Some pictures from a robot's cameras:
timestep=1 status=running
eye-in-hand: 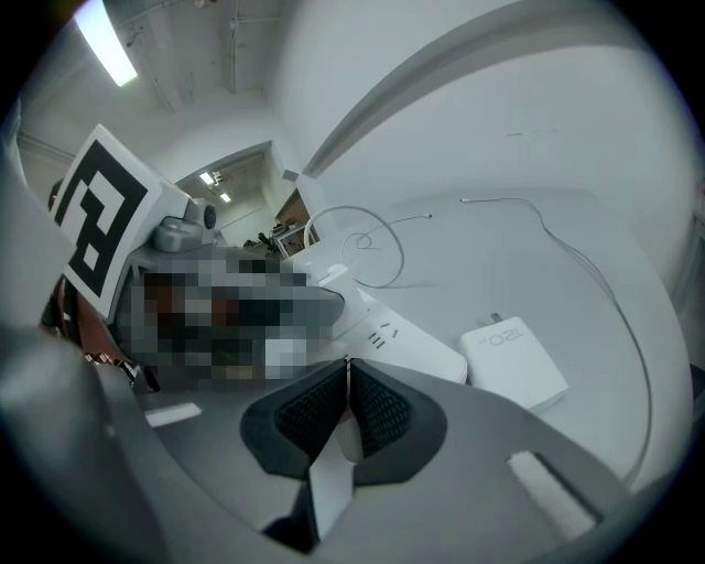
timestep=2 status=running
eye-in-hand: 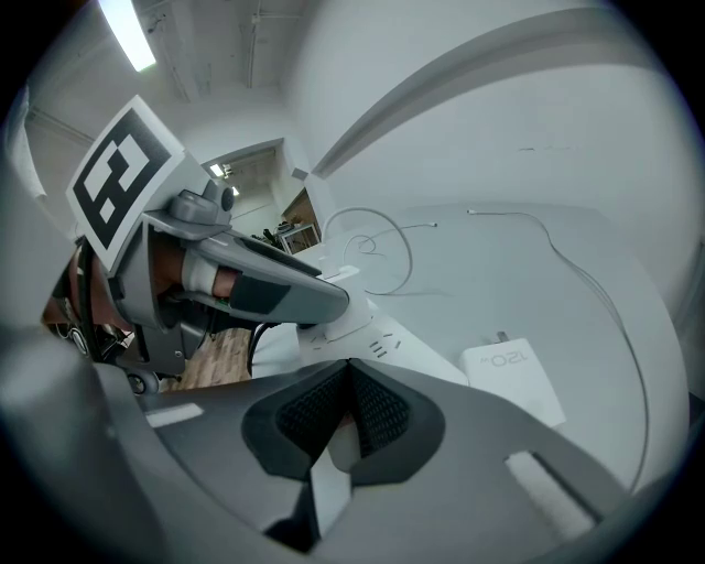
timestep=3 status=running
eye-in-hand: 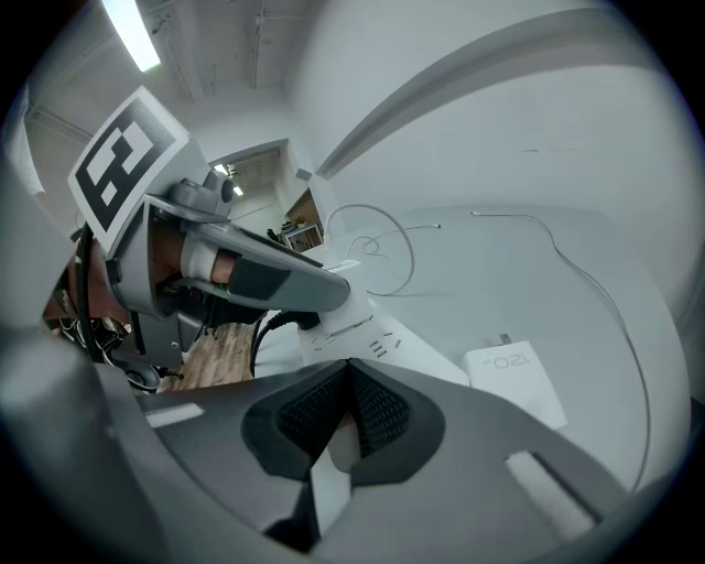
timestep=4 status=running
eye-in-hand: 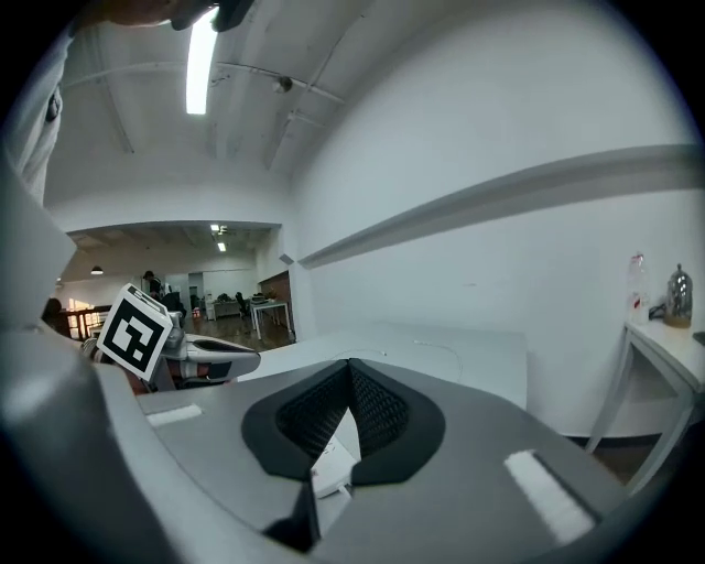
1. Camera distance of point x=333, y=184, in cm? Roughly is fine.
173
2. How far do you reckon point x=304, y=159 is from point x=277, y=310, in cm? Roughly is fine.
408
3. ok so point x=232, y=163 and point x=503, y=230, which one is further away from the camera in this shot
point x=232, y=163
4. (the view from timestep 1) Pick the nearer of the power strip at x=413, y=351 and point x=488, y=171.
power strip at x=413, y=351
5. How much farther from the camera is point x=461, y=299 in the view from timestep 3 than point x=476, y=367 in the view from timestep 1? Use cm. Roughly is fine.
10
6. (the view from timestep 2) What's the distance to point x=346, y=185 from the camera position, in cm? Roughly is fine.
192
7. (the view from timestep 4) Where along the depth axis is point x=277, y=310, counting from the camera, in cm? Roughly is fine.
476
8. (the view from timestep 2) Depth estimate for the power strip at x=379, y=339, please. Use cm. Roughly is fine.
13
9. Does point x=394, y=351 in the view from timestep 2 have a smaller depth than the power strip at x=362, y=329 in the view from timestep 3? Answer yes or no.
Yes.
